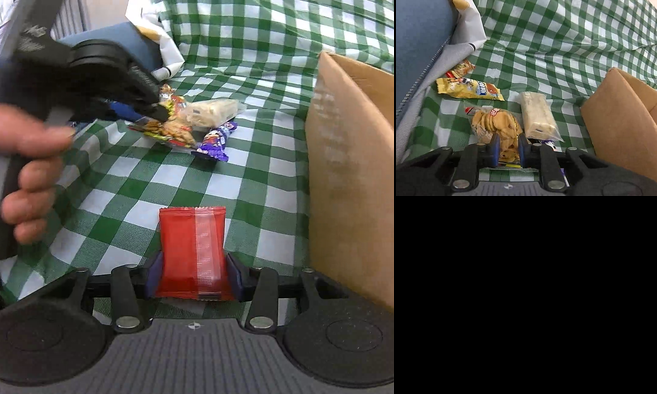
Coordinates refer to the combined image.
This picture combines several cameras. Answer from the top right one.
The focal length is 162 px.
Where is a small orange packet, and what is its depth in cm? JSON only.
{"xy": [462, 68], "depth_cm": 30.7}
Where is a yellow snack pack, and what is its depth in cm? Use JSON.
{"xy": [468, 89], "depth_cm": 25.5}
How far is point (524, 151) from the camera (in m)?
0.100
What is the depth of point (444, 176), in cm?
6.9
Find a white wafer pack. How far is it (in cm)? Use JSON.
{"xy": [536, 115], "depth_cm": 21.8}
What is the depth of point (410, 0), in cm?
16.3
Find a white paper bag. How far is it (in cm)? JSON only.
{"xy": [466, 17], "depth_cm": 30.6}
